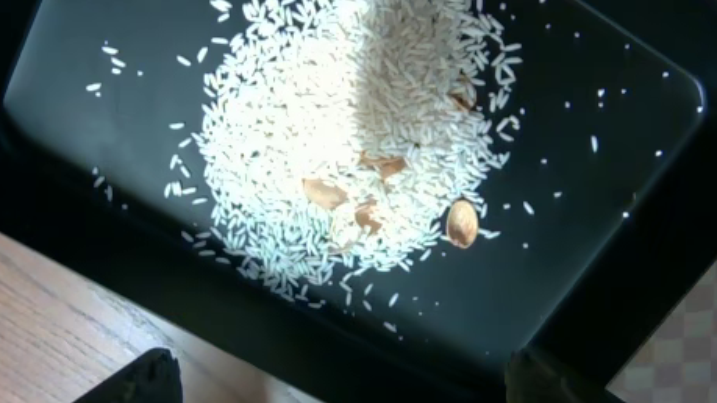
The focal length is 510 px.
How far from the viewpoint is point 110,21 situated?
0.19 metres

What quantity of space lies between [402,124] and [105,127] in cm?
12.1

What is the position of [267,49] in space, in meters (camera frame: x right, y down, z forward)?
(-0.035, -0.059, 0.194)

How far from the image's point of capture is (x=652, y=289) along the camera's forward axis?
193mm

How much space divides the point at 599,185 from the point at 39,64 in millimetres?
232

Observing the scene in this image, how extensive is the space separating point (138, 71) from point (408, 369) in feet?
0.57

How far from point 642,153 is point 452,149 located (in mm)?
78

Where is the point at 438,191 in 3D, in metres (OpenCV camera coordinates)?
(0.032, -0.004, 0.208)

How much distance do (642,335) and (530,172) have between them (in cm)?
7.2

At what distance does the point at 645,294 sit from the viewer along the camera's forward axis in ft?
0.64

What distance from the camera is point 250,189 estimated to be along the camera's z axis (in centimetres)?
20.9

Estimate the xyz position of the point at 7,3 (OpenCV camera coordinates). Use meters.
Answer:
(-0.129, -0.073, 0.179)

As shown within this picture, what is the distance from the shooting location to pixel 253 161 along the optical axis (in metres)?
0.20

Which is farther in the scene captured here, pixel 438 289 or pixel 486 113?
pixel 438 289

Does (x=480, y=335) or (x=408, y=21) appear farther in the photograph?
(x=480, y=335)

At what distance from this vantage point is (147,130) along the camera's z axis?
20.3 centimetres

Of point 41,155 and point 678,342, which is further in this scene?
point 678,342

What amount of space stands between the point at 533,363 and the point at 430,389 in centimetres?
15.9

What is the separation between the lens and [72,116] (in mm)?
202

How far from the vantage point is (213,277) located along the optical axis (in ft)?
0.71

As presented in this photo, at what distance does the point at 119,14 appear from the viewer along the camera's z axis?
19.1 cm
